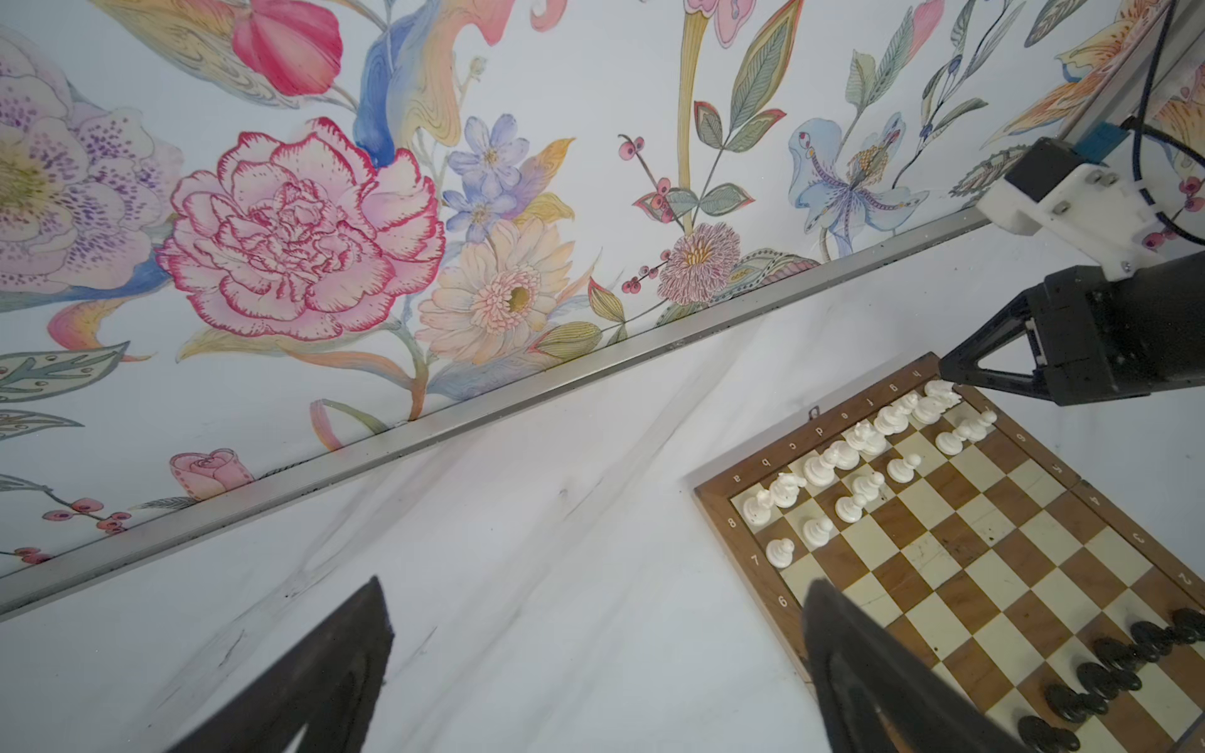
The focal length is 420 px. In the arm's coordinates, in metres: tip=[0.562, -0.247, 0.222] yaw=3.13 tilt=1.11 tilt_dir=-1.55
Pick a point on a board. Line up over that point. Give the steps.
Board: pixel (993, 560)
Going straight down, the gripper lands at: (613, 674)
Error right in the image ≈ 0.243 m
Error up in the image ≈ 0.053 m
Image right, in the arm's axes = (cos(yaw), sin(yaw)) = (cos(3.13), sin(3.13)) = (-1.000, 0.012)
Image up, in the arm's axes = (-sin(yaw), cos(yaw)) = (-0.012, -1.000)
Move = error right × image right + error up × image up = 0.243 × (-1.000, 0.012) + 0.053 × (-0.012, -1.000) = (-0.244, -0.050) m
Target = tip + move = (0.562, -0.247) + (-0.244, -0.050) = (0.318, -0.297) m
Distance to move = √((-0.244)² + (-0.050)²) = 0.249 m
Lined up to begin with (within 0.02 m)? 0.249 ≥ 0.02, so no
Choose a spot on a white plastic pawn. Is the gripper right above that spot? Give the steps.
White plastic pawn: pixel (851, 506)
Going straight down, the gripper lands at: (613, 674)
Error right in the image ≈ 0.164 m
Error up in the image ≈ 0.086 m
Image right, in the arm's axes = (cos(yaw), sin(yaw)) = (cos(3.13), sin(3.13)) = (-1.000, 0.012)
Image up, in the arm's axes = (-sin(yaw), cos(yaw)) = (-0.012, -1.000)
Move = error right × image right + error up × image up = 0.164 × (-1.000, 0.012) + 0.086 × (-0.012, -1.000) = (-0.165, -0.084) m
Target = tip + move = (0.562, -0.247) + (-0.165, -0.084) = (0.397, -0.331) m
Distance to move = √((-0.165)² + (-0.084)²) = 0.185 m
Lined up (within 0.02 m)? 0.185 ≥ 0.02, so no
